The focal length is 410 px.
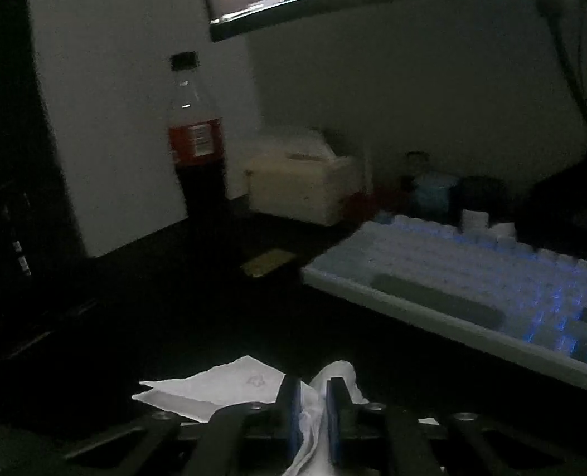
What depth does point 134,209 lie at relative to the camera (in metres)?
1.138

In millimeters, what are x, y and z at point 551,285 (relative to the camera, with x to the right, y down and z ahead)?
(208, 34, 289)

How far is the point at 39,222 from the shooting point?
1057 millimetres

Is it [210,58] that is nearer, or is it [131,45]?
[210,58]

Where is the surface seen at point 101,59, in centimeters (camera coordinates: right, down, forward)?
(-54.1, -51.8, 101.5)

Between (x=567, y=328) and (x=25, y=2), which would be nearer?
(x=567, y=328)

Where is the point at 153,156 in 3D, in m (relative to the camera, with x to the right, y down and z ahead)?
(-0.384, -0.231, 1.090)

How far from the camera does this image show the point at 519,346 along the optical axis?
0.817 feet

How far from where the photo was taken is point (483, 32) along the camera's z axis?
0.449 metres

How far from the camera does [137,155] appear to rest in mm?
1089

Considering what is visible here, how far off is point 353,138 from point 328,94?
8.6 cm

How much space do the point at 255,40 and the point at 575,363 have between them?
73.8 cm

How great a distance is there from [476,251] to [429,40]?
32.6 cm

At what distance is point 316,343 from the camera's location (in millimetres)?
313

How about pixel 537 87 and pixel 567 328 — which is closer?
pixel 567 328

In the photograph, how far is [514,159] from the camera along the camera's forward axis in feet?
1.582

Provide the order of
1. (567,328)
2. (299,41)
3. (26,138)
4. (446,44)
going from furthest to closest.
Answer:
(26,138) > (299,41) > (446,44) > (567,328)

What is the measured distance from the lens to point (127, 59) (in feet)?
3.321

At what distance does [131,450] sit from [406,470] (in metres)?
0.052

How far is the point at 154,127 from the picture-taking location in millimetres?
1061

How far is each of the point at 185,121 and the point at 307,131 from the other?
199 millimetres

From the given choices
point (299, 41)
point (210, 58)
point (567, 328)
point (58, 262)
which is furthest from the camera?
point (58, 262)

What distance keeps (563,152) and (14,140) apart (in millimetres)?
1246
